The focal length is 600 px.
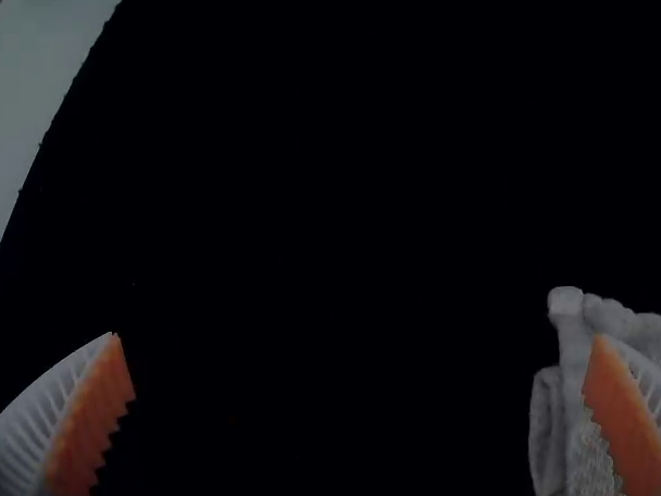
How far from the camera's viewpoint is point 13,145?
0.336 m

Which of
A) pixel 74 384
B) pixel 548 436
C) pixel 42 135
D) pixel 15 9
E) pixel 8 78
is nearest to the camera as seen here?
pixel 74 384

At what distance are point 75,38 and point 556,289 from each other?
388 millimetres

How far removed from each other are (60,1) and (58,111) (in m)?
0.207

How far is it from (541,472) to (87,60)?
354mm

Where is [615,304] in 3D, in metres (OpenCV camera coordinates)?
(0.102, 0.020, 0.194)

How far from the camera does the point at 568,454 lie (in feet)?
0.542

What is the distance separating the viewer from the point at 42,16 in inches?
17.25

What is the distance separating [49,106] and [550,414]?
13.82 inches

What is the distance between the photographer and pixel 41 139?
1.093 feet

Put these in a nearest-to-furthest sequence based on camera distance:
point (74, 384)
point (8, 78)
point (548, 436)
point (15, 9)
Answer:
point (74, 384) < point (548, 436) < point (8, 78) < point (15, 9)

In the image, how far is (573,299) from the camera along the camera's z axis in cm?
19.5

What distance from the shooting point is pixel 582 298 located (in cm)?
19.6

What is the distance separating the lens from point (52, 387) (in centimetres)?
10.3

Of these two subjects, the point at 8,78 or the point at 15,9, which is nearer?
the point at 8,78

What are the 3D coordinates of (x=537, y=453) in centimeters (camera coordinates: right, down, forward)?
(6.8, 6.9, 18.0)

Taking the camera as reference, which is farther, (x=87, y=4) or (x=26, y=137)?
(x=87, y=4)

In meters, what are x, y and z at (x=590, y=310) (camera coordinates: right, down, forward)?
(0.090, 0.022, 0.192)

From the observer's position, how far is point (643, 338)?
18.5 cm

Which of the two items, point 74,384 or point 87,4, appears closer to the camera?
point 74,384

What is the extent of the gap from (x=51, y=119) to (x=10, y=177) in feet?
0.166

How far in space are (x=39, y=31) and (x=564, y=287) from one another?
1.481ft

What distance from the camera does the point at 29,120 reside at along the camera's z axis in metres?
0.348
